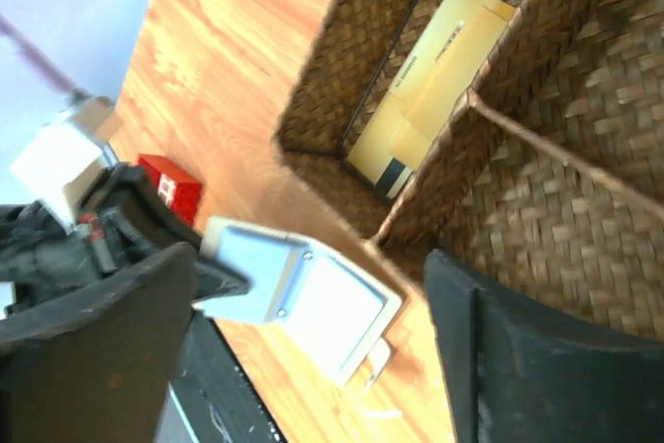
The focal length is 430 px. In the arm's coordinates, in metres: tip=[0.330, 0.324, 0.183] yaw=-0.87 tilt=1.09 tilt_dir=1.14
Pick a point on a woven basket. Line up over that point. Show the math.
Woven basket: at (576, 187)
Spot straight below the gripper: (479, 239)
Gap right in the picture: about 0.056 m
Gap up in the picture: about 0.030 m
Picture right, in the arm's axes = (cos(yaw), sin(yaw)) = (cos(-0.87), sin(-0.87)) = (0.645, -0.764)
Picture up, in the arm's axes = (-sin(yaw), cos(yaw)) = (0.764, 0.645)
Move = gap right * picture right + gap up * picture up = 0.056 * (0.645, -0.764) + 0.030 * (0.764, 0.645) = (0.059, -0.023) m
New position = tip + move = (0.330, 0.324) + (0.059, -0.023) = (0.389, 0.301) m
Distance to move = sqrt(0.059^2 + (-0.023)^2) = 0.063 m
Lined up before the move (within 0.02 m)? 0.063 >= 0.02, so no
